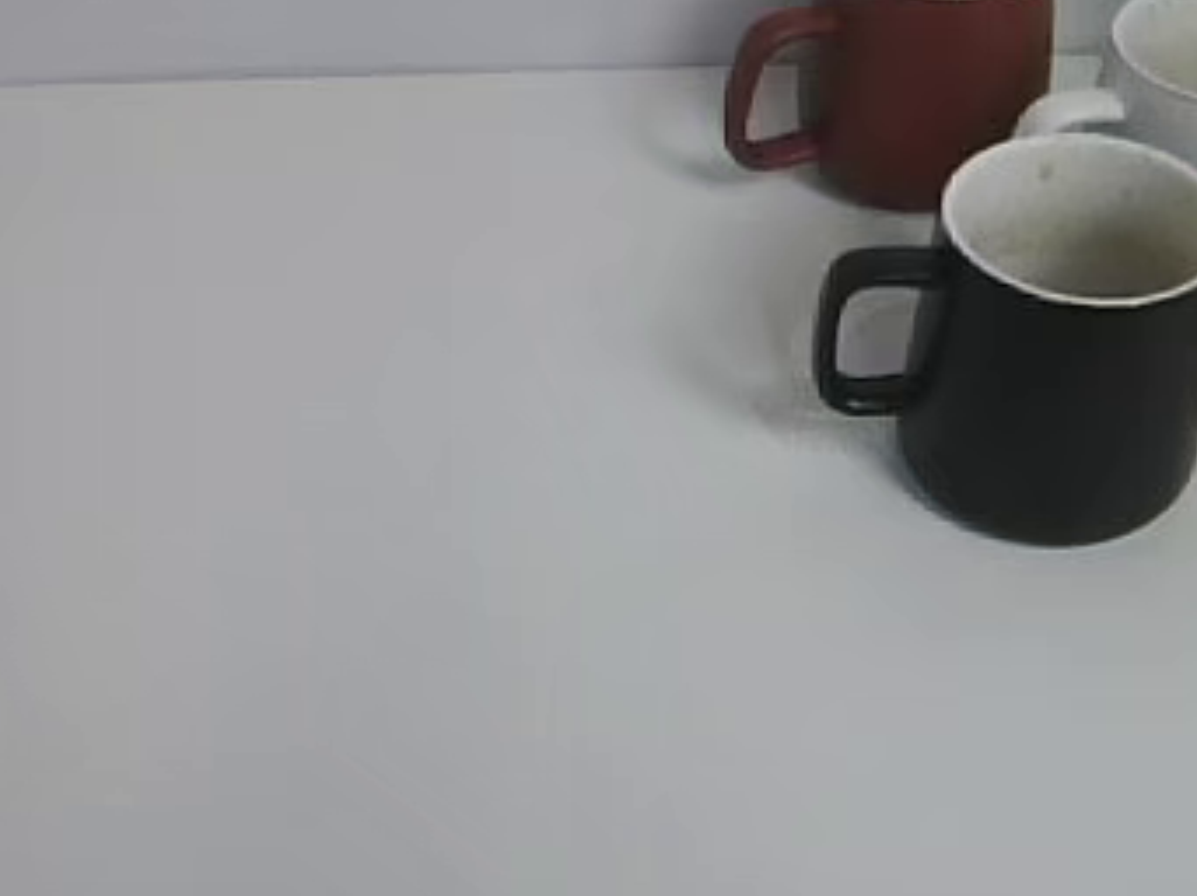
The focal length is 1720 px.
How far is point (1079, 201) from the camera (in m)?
0.50
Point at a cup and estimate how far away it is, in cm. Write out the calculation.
Position in the image: (932, 15)
Opposite edges: (792, 10), (1043, 84)
Size in pixels = √((1043 - 792)² + (84 - 10)²) = 262 px
Actual size ≈ 9.1 cm
Depth = focal length · actual size / size in pixels = 1720 · 9.1 / 262 = 59.7 cm
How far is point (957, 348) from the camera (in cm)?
47.2
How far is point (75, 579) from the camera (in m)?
0.48
